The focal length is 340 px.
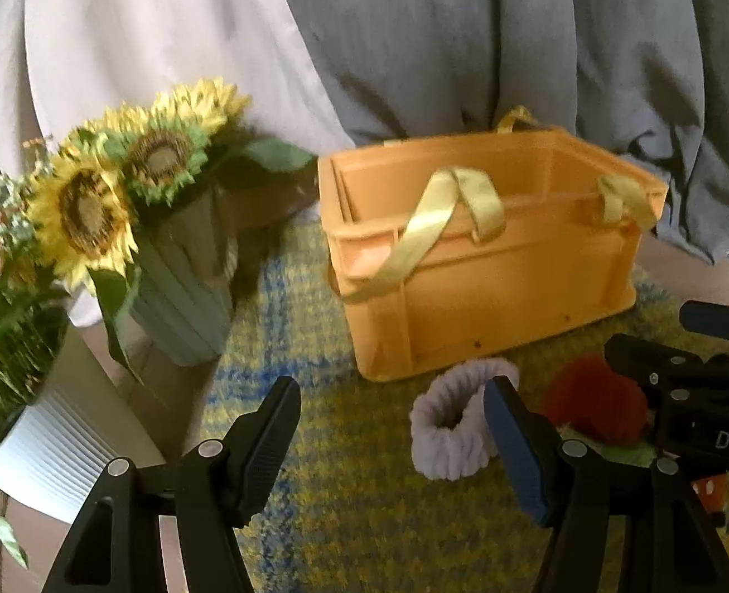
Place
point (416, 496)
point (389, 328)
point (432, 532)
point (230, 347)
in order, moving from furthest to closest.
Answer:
1. point (230, 347)
2. point (389, 328)
3. point (416, 496)
4. point (432, 532)

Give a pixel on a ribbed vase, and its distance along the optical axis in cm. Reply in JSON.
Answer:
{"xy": [184, 304], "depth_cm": 27.9}

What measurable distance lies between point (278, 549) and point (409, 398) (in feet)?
0.494

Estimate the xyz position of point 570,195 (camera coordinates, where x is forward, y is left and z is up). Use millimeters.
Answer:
(189, -134, 67)

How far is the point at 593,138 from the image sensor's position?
0.406m

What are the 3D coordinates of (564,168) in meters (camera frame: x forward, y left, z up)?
(0.323, -0.225, 0.147)

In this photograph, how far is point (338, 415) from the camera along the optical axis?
0.838 ft

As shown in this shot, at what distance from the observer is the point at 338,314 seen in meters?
0.348

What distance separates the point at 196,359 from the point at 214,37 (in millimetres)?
342

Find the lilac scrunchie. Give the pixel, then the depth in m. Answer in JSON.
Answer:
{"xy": [460, 425], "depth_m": 0.180}

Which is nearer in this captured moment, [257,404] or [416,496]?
[416,496]

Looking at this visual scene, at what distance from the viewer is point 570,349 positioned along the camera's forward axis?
26.0 centimetres

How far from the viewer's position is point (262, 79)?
319 millimetres

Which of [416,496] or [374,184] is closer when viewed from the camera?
[416,496]

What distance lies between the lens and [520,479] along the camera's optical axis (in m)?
0.073

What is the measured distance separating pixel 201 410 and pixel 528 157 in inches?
17.14

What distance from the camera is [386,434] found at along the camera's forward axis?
23.5 centimetres

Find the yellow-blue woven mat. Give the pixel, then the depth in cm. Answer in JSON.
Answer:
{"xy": [339, 499], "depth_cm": 20.0}

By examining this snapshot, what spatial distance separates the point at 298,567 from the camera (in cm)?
16.3

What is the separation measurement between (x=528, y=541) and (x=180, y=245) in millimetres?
327
